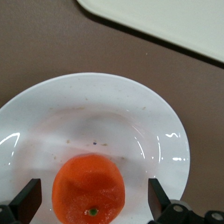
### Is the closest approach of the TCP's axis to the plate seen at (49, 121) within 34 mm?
nope

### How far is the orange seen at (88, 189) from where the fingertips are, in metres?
Looks like 0.010 m.

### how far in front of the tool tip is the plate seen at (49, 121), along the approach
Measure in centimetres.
That'd be 1.8 cm.

